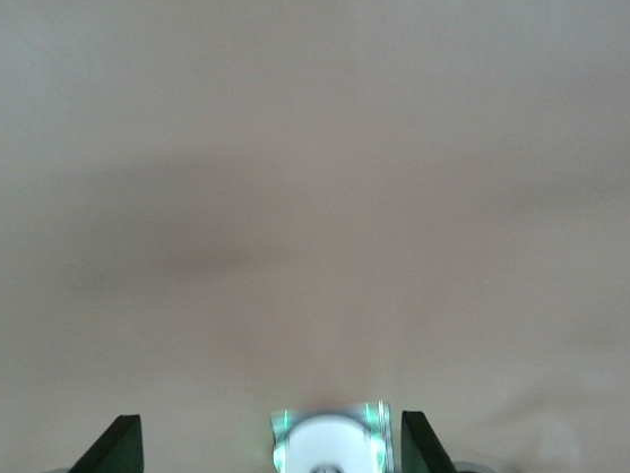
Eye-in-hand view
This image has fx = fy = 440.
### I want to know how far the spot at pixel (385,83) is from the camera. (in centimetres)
Roughly 50.5 cm.

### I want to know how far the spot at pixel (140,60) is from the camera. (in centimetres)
Roughly 48.9 cm.

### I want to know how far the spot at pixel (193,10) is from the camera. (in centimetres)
Roughly 47.2 cm.

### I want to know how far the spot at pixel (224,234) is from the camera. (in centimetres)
Roughly 57.2 cm.

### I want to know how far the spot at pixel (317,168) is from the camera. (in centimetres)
Roughly 54.1 cm.

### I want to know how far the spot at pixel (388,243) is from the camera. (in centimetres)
Roughly 58.2 cm.

